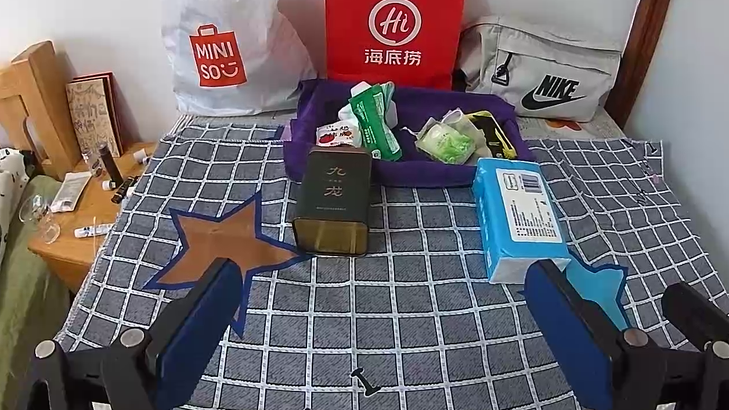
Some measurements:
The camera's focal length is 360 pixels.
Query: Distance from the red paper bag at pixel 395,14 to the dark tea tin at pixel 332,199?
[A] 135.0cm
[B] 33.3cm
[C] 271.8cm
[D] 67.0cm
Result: [B]
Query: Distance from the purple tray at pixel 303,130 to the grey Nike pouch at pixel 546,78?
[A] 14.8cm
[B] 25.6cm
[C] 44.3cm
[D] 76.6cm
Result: [C]
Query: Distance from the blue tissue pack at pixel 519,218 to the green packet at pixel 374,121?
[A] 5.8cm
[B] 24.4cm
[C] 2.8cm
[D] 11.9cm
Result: [B]
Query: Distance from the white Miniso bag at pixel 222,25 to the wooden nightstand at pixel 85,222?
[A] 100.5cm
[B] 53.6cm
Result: [B]
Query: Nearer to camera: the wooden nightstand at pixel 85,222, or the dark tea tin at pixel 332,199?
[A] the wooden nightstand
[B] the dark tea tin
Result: [B]
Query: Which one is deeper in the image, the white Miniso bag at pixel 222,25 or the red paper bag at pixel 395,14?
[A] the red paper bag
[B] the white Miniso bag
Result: [A]
